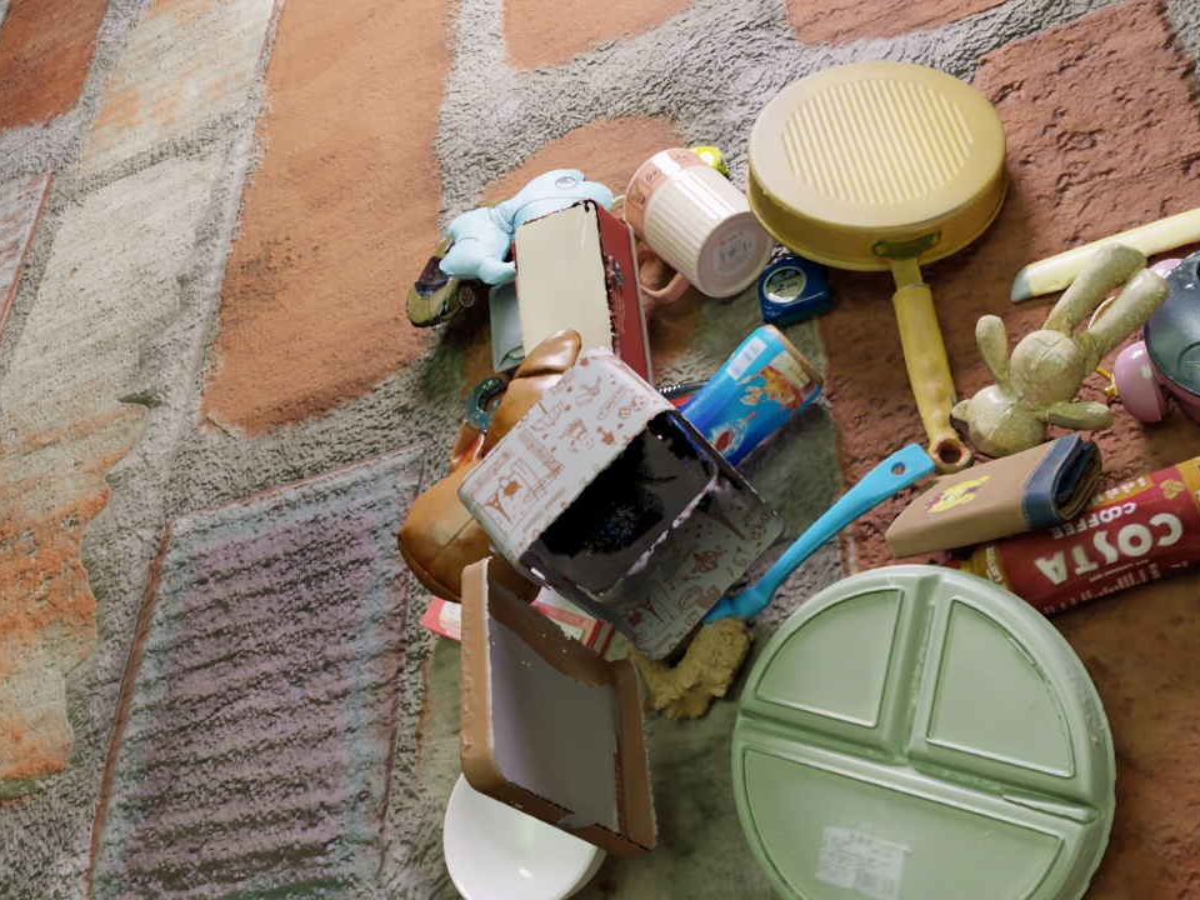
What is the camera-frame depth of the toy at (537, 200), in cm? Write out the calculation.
Edge pixels: (442, 271), (608, 188)
Physical size across the view ≈ 16.2 cm
Size in pixels = √((608 − 442)² + (271 − 188)²) = 186 px
Focal length ≈ 1150 px
Depth = focal length × physical size / size in pixels = 1150 × 16.2 / 186 = 100.2 cm
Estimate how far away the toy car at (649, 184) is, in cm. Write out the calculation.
Edge pixels: (622, 219), (717, 147)
Physical size across the view ≈ 10.4 cm
Size in pixels = √((717 − 622)² + (219 − 147)²) = 119 px
Depth = focal length × physical size / size in pixels = 1150 × 10.4 / 119 = 100.5 cm
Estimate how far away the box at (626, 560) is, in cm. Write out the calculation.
Edge pixels: (653, 386), (485, 795)
Physical size across the view ≈ 26.5 cm
Size in pixels = √((653 − 485)² + (795 − 386)²) = 442 px
Depth = focal length × physical size / size in pixels = 1150 × 26.5 / 442 = 68.9 cm
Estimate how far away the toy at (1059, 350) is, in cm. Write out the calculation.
Edge pixels: (951, 414), (1168, 289)
Physical size across the view ≈ 15.6 cm
Size in pixels = √((1168 − 951)² + (414 − 289)²) = 250 px
Depth = focal length × physical size / size in pixels = 1150 × 15.6 / 250 = 71.8 cm
